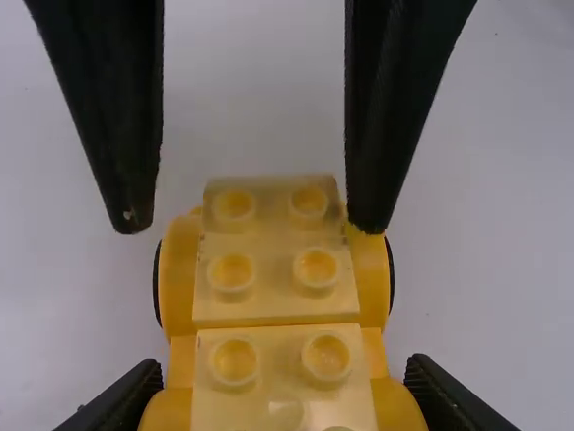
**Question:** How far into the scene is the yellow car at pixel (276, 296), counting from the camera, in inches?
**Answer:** Looks like 3.1 inches.

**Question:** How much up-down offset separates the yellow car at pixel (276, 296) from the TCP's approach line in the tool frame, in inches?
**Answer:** 1.1 inches up in the wrist view.

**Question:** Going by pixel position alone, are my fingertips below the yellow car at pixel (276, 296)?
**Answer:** Yes.

